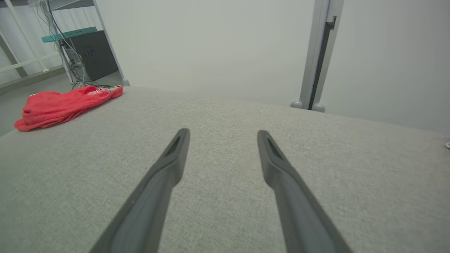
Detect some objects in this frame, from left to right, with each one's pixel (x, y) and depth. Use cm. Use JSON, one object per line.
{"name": "red cloth", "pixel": [43, 109], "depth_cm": 34.4}
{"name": "teal box", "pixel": [51, 38], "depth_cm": 146.9}
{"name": "black computer case", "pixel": [97, 59], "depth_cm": 180.1}

